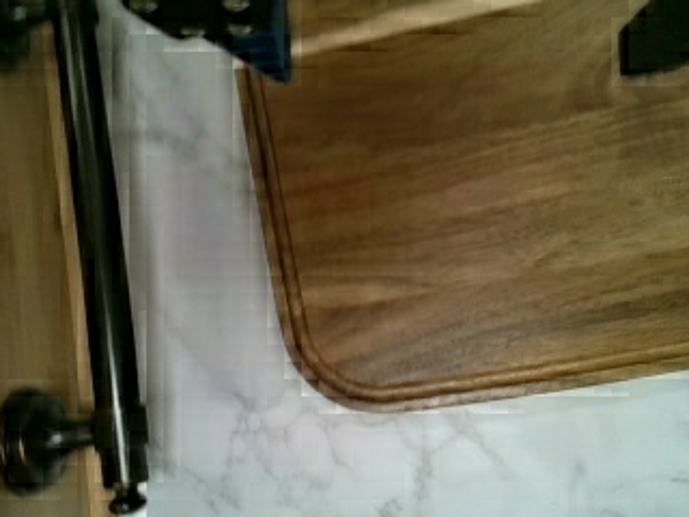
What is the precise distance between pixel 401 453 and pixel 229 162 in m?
0.205

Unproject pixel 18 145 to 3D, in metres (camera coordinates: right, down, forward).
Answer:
(-0.173, -0.060, 0.347)

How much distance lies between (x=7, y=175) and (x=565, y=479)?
1.119 ft

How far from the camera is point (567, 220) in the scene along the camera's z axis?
0.381m

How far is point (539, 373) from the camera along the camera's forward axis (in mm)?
373

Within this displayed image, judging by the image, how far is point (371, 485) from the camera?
1.269 ft

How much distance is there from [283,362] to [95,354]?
118 millimetres

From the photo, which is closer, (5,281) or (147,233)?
(5,281)

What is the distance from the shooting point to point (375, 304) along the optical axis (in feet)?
1.256

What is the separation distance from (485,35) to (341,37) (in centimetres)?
8.6

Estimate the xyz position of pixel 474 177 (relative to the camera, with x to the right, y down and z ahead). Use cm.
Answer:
(7.5, -4.7, 38.8)

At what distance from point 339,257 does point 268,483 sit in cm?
13.9

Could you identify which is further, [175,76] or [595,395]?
[175,76]

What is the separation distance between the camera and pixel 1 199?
0.323 metres

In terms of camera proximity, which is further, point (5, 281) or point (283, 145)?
point (283, 145)

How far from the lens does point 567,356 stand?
0.373 m

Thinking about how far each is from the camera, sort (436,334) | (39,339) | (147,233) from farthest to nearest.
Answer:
(147,233) → (436,334) → (39,339)

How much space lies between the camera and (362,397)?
37.7cm

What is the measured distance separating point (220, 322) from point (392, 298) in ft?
0.351

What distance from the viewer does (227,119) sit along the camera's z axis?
16.48 inches

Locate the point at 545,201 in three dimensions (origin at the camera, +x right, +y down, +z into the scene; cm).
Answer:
(11.5, -3.3, 38.3)

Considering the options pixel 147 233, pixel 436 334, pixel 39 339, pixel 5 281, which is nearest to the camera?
pixel 5 281

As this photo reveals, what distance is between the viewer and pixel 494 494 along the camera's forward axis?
38.2 cm
